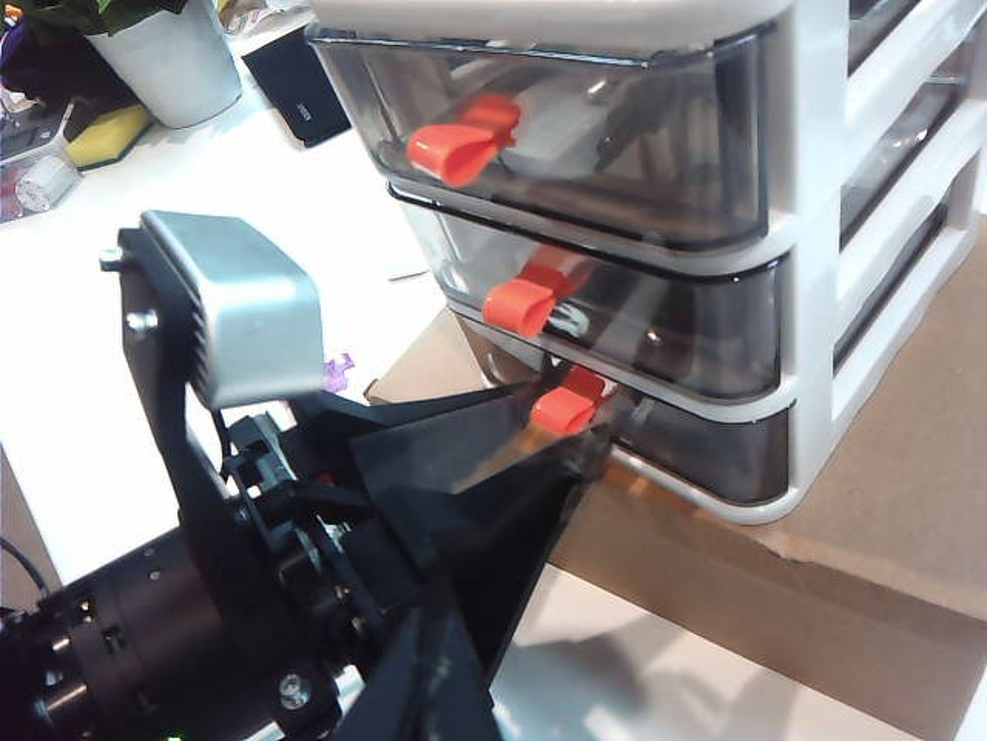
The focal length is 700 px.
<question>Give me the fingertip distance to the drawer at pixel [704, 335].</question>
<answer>Looks like 10.4 centimetres.</answer>
